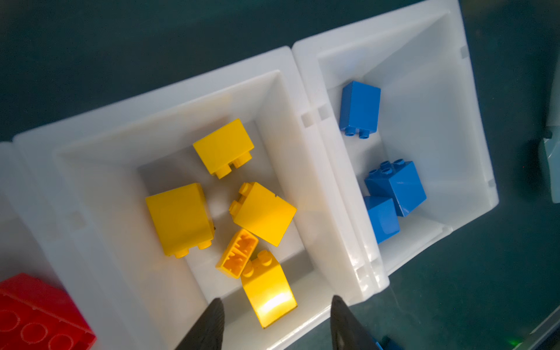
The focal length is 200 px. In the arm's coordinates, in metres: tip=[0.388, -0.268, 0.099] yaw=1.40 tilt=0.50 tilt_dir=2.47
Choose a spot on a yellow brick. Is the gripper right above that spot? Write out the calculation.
Yellow brick: pixel (269, 290)
Where the gripper would land: (250, 244)
Error right in the picture: about 0.010 m
Error up in the picture: about -0.025 m
Picture right, in the arm's axes = (cos(yaw), sin(yaw)) = (cos(1.40), sin(1.40)) = (0.170, 0.985)
Picture up, in the arm's axes = (-sin(yaw), cos(yaw)) = (-0.985, 0.170)
Move = error right * picture right + error up * picture up = 0.010 * (0.170, 0.985) + (-0.025) * (-0.985, 0.170) = (0.026, 0.006) m
New position = tip + move = (0.388, -0.268) + (0.026, 0.006) = (0.414, -0.262) m
Length of the move = sqrt(0.026^2 + 0.006^2) = 0.027 m
Lined up (within 0.02 m)? 0.027 >= 0.02, so no
